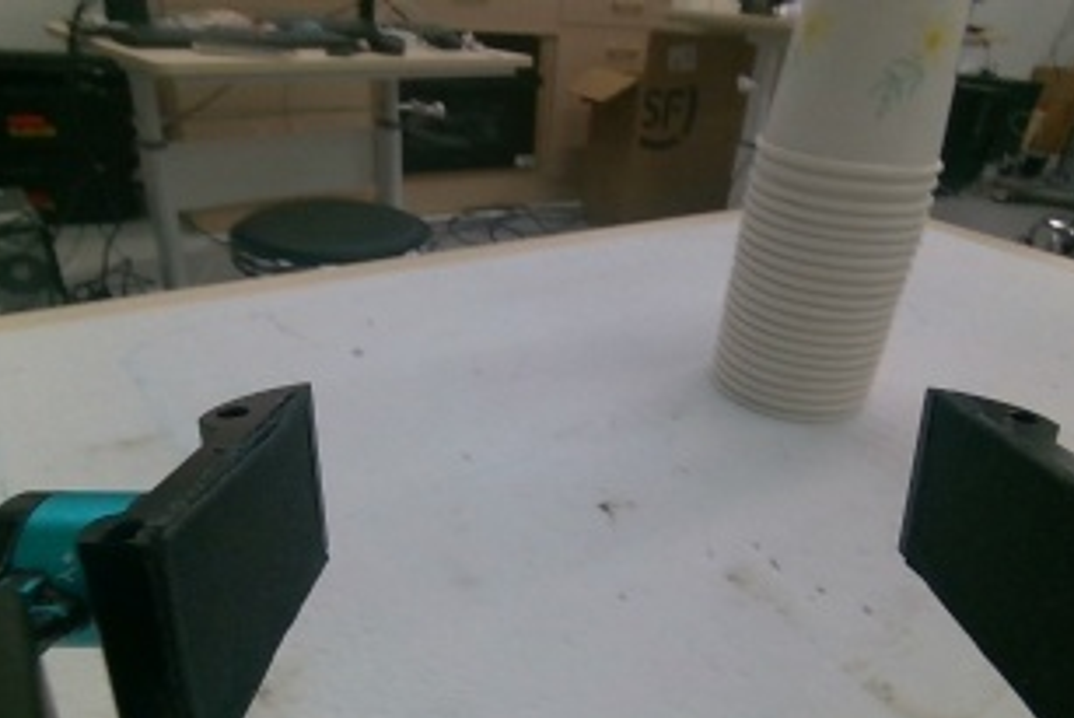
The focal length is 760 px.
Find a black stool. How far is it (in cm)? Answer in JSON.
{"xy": [316, 232], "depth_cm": 117.4}
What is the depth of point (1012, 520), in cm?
8.4
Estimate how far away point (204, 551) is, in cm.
7.2
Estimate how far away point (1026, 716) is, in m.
0.201
